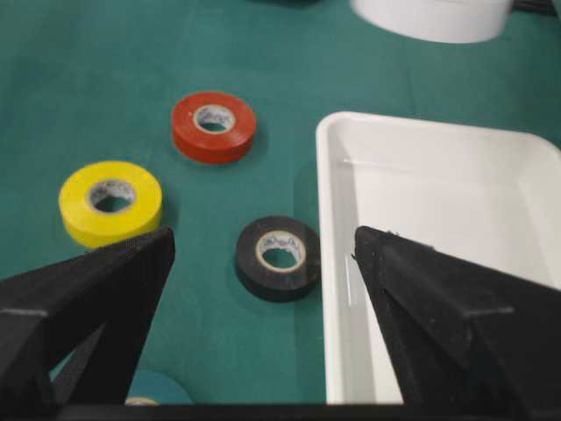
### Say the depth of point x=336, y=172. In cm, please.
Maybe 49.0cm.

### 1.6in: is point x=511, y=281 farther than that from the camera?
Yes.

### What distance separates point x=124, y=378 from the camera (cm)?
About 12.1cm.

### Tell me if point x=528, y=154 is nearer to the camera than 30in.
Yes.

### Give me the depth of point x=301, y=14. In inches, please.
Roughly 25.4in from the viewpoint.

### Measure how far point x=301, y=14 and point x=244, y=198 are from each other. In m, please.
I get 0.287m.

